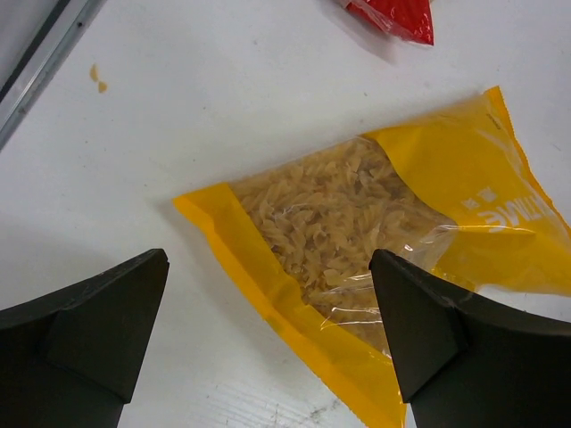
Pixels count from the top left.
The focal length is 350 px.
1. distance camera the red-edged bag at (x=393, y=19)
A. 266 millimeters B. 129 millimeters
A
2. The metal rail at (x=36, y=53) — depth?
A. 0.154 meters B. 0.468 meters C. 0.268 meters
C
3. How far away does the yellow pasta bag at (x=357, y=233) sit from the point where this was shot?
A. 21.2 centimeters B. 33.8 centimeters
A
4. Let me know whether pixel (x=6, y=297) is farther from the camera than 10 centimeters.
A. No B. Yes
B
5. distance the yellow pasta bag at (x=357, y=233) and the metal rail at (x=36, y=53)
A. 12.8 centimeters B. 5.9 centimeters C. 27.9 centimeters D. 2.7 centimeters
C
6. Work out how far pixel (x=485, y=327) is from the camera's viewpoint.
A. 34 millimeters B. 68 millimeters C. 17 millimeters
B
